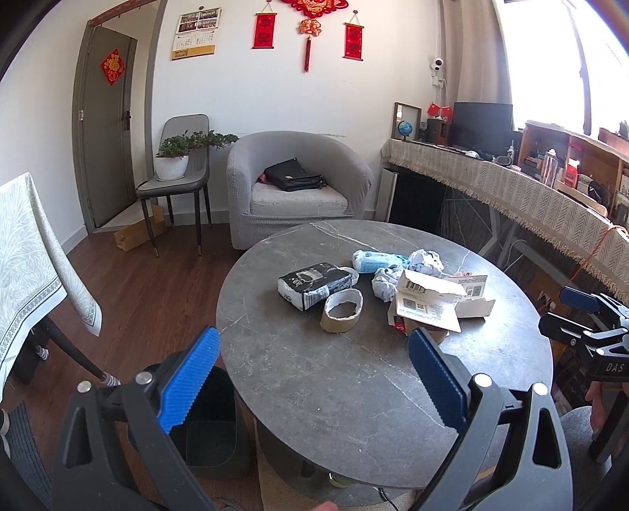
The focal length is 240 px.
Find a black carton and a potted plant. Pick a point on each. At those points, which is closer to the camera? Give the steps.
Black carton: at (314, 283), depth ~ 26.0 cm
Potted plant: at (175, 161), depth ~ 111.8 cm
Depths: 26.0 < 111.8
Closer: black carton
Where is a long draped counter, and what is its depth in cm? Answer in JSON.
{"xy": [510, 192], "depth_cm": 68.7}
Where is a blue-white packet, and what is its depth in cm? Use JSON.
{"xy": [377, 259], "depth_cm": 30.8}
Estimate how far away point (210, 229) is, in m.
1.621
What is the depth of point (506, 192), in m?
0.710
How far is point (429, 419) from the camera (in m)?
0.151
